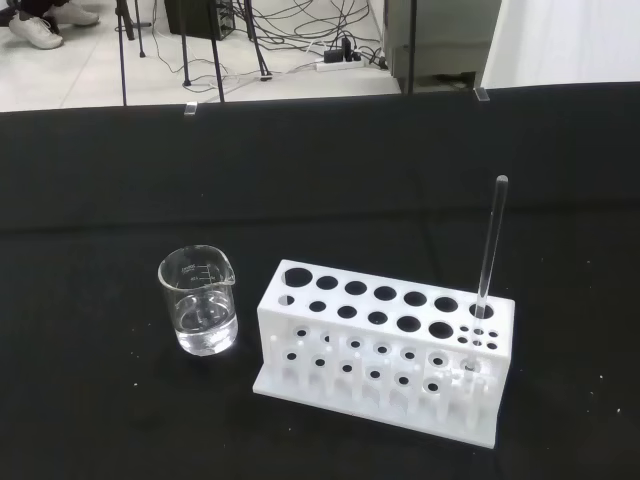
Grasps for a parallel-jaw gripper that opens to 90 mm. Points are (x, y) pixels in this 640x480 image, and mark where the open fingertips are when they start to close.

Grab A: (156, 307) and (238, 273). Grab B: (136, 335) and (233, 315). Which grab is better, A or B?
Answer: A

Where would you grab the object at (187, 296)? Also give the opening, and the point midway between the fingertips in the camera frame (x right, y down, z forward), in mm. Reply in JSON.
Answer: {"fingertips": [[152, 297], [242, 276]], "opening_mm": 89, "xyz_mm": [-125, 46, 614]}

